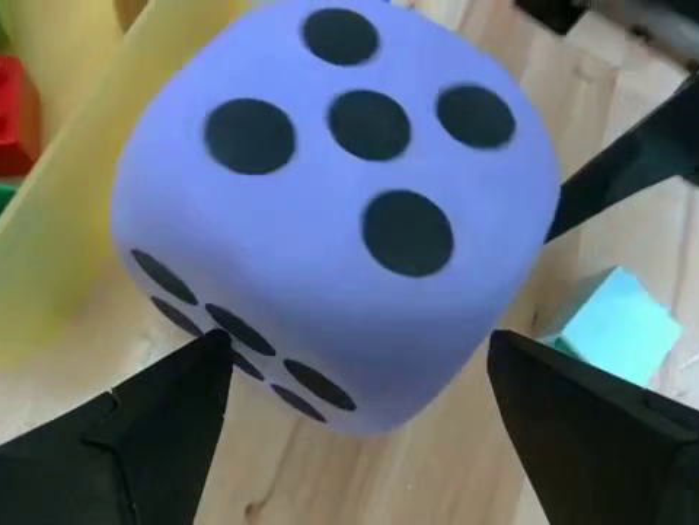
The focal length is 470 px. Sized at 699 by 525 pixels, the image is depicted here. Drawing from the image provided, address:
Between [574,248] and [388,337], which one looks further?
[574,248]

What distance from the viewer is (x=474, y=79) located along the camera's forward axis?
9.6 cm

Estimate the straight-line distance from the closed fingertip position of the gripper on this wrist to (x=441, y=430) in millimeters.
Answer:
64

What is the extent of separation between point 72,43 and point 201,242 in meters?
0.148

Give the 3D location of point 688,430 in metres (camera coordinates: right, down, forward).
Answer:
(0.044, 0.022, 0.063)

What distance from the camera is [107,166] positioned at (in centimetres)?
11.7

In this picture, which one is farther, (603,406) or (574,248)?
(574,248)

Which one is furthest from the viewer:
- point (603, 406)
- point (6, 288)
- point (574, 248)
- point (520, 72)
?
point (520, 72)

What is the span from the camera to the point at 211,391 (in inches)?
3.47

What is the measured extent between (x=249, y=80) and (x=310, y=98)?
0.011 meters

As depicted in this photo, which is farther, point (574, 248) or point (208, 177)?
point (574, 248)

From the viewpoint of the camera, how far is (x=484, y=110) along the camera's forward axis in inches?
3.66

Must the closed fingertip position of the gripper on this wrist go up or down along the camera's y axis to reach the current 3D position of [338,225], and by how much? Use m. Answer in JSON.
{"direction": "up", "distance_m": 0.026}

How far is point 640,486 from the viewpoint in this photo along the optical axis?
65mm

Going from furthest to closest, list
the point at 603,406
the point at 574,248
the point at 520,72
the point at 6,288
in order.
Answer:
1. the point at 520,72
2. the point at 574,248
3. the point at 6,288
4. the point at 603,406

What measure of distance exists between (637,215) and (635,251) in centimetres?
1.7

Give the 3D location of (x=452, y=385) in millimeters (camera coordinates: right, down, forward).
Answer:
(35, 42, 162)

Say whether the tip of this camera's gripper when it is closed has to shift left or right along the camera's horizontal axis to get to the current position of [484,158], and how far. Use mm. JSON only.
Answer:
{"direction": "right", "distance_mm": 20}

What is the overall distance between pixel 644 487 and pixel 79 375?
14.1 centimetres

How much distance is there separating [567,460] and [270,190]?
67 millimetres

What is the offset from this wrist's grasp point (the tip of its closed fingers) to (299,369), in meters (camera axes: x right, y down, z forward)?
(-0.014, 0.001, -0.018)

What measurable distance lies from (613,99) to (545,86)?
3.5cm

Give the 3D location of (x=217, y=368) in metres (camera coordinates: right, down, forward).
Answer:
(-0.026, 0.021, 0.091)

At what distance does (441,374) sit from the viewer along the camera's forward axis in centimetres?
8.5

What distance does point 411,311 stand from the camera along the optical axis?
7.6 cm

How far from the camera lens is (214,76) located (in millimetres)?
83

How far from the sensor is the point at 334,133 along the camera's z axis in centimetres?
8.3
